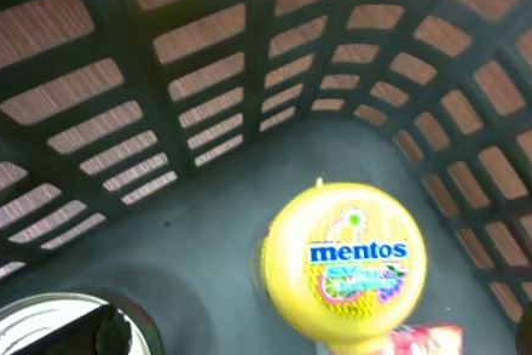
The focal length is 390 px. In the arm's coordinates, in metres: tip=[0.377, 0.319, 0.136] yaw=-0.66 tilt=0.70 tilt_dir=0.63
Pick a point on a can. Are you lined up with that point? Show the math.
Can: pixel (40, 313)
Where the gripper would land, going straight down: (298, 313)
Error right in the image: about -0.097 m
Error up in the image: about -0.006 m
Image right, in the arm's axes = (cos(yaw), sin(yaw)) = (cos(-0.66), sin(-0.66)) = (0.790, -0.613)
Image up, in the arm's axes = (-sin(yaw), cos(yaw)) = (0.613, 0.790)
Move = error right * image right + error up * image up = -0.097 * (0.790, -0.613) + (-0.006) * (0.613, 0.790) = (-0.080, 0.055) m
Goal = tip + move = (0.377, 0.319) + (-0.080, 0.055) = (0.297, 0.374) m
Distance to move = sqrt((-0.080)^2 + 0.055^2) = 0.097 m
Lined up (within 0.02 m)? 0.097 >= 0.02, so no
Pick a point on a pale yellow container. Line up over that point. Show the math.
Pale yellow container: pixel (343, 252)
Where the gripper would land, going straight down: (298, 313)
Error right in the image: about 0.014 m
Error up in the image: about 0.020 m
Image right, in the arm's axes = (cos(yaw), sin(yaw)) = (cos(-0.66), sin(-0.66)) = (0.790, -0.613)
Image up, in the arm's axes = (-sin(yaw), cos(yaw)) = (0.613, 0.790)
Move = error right * image right + error up * image up = 0.014 * (0.790, -0.613) + 0.020 * (0.613, 0.790) = (0.023, 0.007) m
Goal = tip + move = (0.377, 0.319) + (0.023, 0.007) = (0.400, 0.326) m
Distance to move = sqrt(0.023^2 + 0.007^2) = 0.024 m
Lined up already (within 0.02 m)? 0.024 >= 0.02, so no
